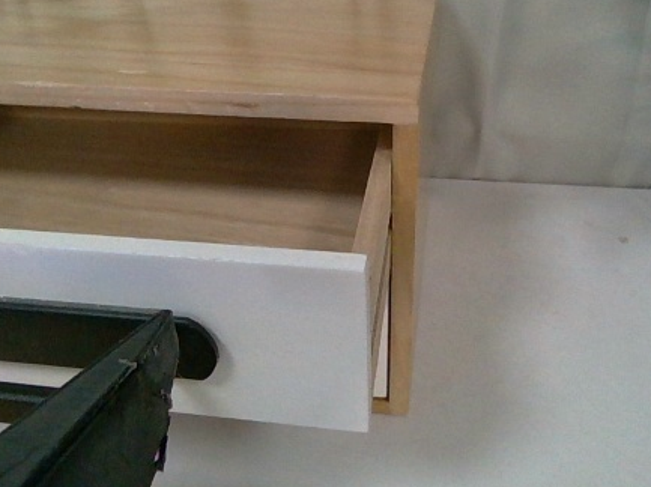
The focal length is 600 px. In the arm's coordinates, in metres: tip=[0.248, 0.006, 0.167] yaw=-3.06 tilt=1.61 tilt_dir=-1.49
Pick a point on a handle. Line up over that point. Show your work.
Handle: at (17, 335)
Going straight down, the gripper lands: below the image
Offset right in the image ~ -0.125 m
Offset up in the image ~ 0.074 m
Image right, in the arm's axes = (cos(yaw), sin(yaw)) = (cos(-3.06), sin(-3.06)) = (-0.997, -0.082)
Image up, in the arm's axes = (-sin(yaw), cos(yaw)) = (0.082, -0.997)
Move = offset right * image right + offset up * image up = -0.125 * (-0.997, -0.082) + 0.074 * (0.082, -0.997) = (0.131, -0.064) m
Target = tip + move = (0.248, 0.006) + (0.131, -0.064) = (0.379, -0.058) m
Distance to move = sqrt(0.131**2 + (-0.064)**2) = 0.146 m
Lined up before the move (within 0.02 m)? 0.146 >= 0.02, so no
